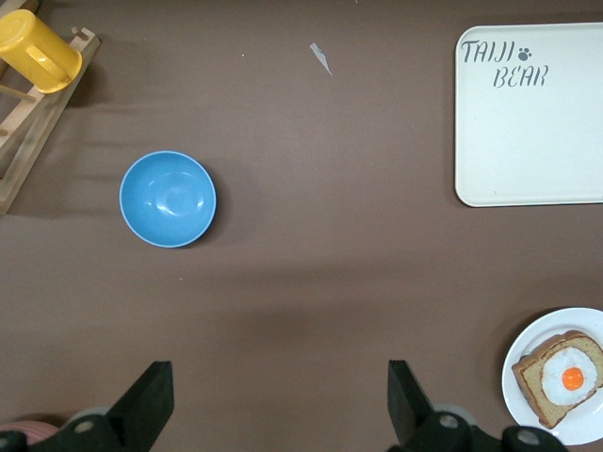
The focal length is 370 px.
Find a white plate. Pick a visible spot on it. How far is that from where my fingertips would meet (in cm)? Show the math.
Where the fingertips would meet: at (281, 368), depth: about 16.4 cm
White plate: at (530, 88), depth: about 54.5 cm
Forward = object depth - fingertip depth = 54.5 - 16.4 = 38.1 cm
Right of the fingertips: about 35.2 cm
Down from the fingertips: about -27.6 cm
Total distance = sqrt(forward^2 + right^2 + down^2) = sqrt(38.1^2 + 35.2^2 + (-27.6)^2) = 58.8 cm
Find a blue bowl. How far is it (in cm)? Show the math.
Location: (166, 192)
Edge pixels: (120, 199), (216, 199)
Size in the image = 216 - 120 = 96 px
Actual size: about 13.0 cm
Distance from the camera = focal length * actual size / size in the image = 370 * 13.0 / 96 = 50.1 cm
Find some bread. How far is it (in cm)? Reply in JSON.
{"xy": [529, 371], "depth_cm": 54.7}
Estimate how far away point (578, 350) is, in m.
0.545
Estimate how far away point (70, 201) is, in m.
0.555
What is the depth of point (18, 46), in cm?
43.6
